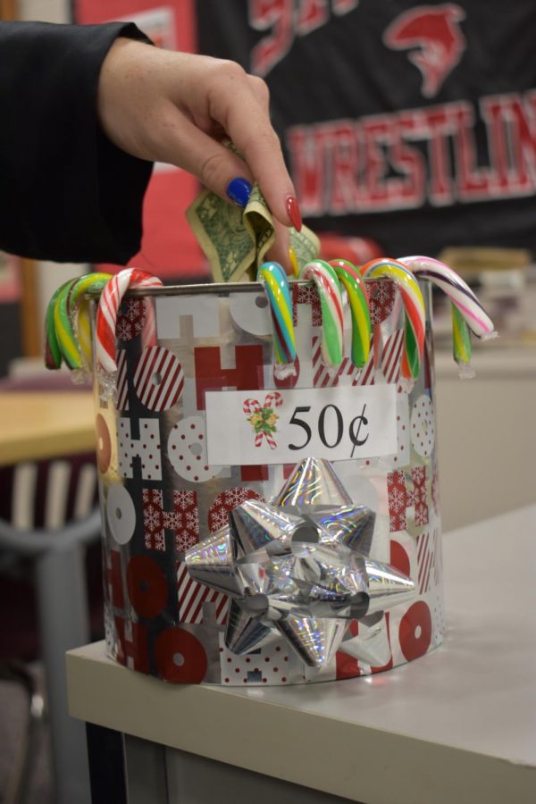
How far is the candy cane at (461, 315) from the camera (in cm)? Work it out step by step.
Opposite edges: (402, 257), (468, 375)
Real size ≈ 7.8 cm
Size in the image = sqrt((468 - 402)^2 + (375 - 257)^2) = 135 px
Focal length ≈ 1730 px
Depth = focal length * real size / size in the image = 1730 * 7.8 / 135 = 100.0 cm
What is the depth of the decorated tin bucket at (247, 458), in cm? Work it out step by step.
Opposite edges: (260, 284), (260, 685)
Real size ≈ 22.3 cm
Size in the image = 685 - 284 = 401 px
Depth = focal length * real size / size in the image = 1730 * 22.3 / 401 = 96.2 cm
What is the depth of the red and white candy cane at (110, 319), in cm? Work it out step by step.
Opposite edges: (149, 274), (100, 366)
Real size ≈ 5.8 cm
Size in the image = sqrt((149 - 100)^2 + (366 - 274)^2) = 104 px
Depth = focal length * real size / size in the image = 1730 * 5.8 / 104 = 96.5 cm
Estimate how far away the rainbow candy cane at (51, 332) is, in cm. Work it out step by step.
Opposite edges: (63, 283), (51, 370)
Real size ≈ 5.2 cm
Size in the image = sqrt((63 - 51)^2 + (370 - 283)^2) = 88 px
Depth = focal length * real size / size in the image = 1730 * 5.2 / 88 = 102.2 cm
